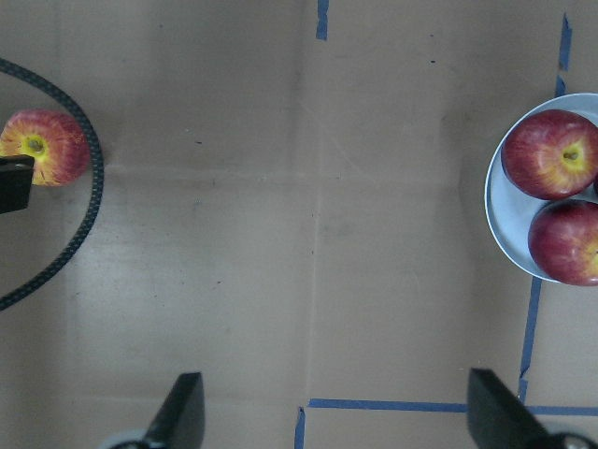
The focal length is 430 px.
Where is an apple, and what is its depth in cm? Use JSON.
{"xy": [50, 136], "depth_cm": 36.0}
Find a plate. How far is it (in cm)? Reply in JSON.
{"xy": [511, 210], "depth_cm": 43.0}
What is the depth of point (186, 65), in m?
0.41
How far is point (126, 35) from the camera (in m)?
0.41
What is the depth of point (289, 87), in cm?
41.7
